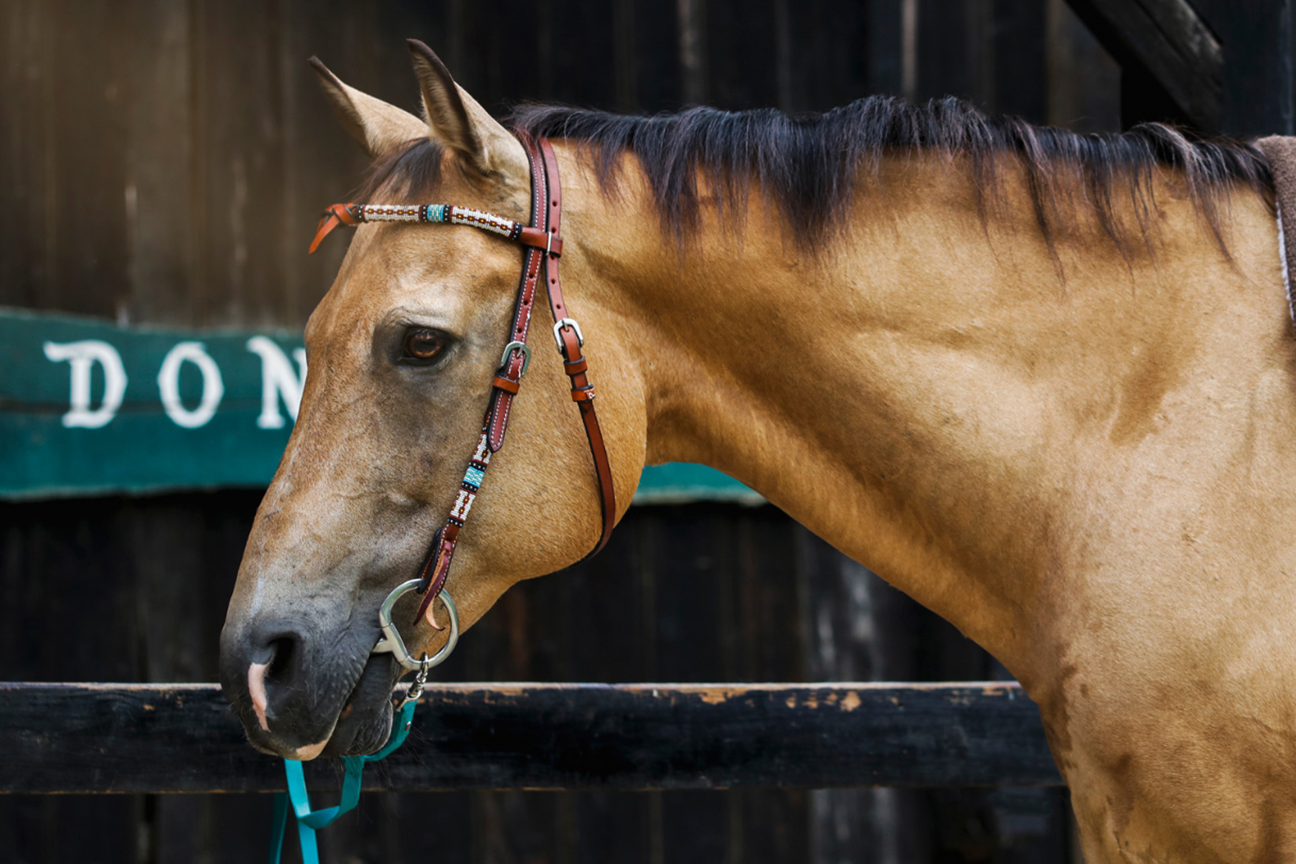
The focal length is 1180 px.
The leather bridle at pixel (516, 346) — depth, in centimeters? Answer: 108.6
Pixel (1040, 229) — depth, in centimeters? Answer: 111.7
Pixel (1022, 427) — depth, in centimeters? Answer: 108.9
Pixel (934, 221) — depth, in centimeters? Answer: 112.4
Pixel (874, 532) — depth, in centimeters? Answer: 116.6
